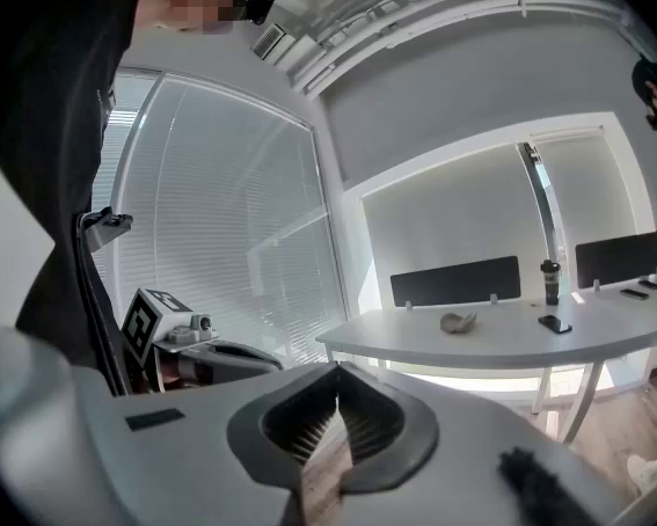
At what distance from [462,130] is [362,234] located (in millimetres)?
1117

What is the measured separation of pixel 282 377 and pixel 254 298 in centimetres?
81.5

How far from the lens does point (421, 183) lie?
120.2cm

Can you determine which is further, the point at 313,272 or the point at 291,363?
the point at 313,272

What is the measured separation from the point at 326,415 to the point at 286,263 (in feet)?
3.06

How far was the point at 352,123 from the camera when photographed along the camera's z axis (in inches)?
57.21

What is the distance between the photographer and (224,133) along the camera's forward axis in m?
0.83

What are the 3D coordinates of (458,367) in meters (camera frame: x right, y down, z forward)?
(0.433, 0.349, 0.439)

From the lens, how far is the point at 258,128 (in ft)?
3.29

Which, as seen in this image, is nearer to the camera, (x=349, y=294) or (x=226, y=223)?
(x=226, y=223)

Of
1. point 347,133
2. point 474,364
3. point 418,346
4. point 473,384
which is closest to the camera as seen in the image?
point 474,364

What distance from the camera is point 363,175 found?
1.36 meters

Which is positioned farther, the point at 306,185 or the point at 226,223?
the point at 306,185

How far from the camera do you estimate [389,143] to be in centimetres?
123.2

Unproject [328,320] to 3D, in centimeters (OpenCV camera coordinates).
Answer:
(-0.2, 37.7, 111.2)

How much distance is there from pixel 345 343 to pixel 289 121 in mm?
1656

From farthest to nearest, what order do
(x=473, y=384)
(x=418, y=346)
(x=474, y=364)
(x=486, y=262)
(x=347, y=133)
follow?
1. (x=347, y=133)
2. (x=473, y=384)
3. (x=486, y=262)
4. (x=418, y=346)
5. (x=474, y=364)

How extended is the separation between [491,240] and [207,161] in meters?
1.75

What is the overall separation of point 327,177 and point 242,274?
3.351 feet

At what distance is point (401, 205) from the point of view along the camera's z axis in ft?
4.33

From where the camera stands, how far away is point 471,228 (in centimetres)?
98.3

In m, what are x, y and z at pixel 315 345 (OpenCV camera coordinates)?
(-0.081, 0.501, 0.992)

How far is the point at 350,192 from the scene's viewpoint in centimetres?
150.9
